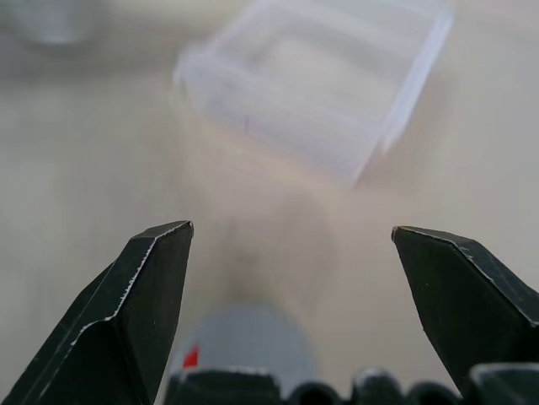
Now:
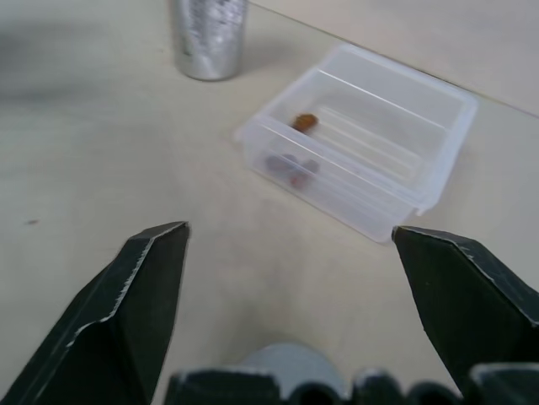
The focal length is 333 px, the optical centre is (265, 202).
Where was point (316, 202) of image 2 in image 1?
[274, 143]
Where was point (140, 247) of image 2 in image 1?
on the gripper
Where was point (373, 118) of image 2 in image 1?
[334, 45]
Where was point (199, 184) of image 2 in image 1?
[141, 135]
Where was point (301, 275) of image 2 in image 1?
[261, 222]
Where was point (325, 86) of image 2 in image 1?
[279, 14]
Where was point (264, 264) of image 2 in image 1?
[220, 215]
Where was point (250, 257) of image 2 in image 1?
[204, 209]
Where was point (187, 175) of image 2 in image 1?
[127, 126]
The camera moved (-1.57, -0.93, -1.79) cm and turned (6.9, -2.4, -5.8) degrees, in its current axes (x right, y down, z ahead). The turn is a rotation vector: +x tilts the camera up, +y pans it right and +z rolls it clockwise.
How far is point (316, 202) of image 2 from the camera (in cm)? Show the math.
In image 1: (274, 143)
Lens distortion: small
Corrected for the turn = (274, 143) rotated by (-6.9, 2.4, 5.8) degrees = (292, 185)
Shift in x = 292 − 316 = -24 px
Pixels from centre = 292 − 265 = 27 px
Depth = (focal length × move right − pixels from centre × move ahead) / shift = (333 × (-1.57) − 27 × (-1.79)) / (-24) = (-522.81 − (-48.33)) / (-24) = -474.48 / (-24) = 19.8 cm
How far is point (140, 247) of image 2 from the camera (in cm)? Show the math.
In image 1: it moves with the camera, so can't triangulate
Depth by eye ≈ 7.2 cm
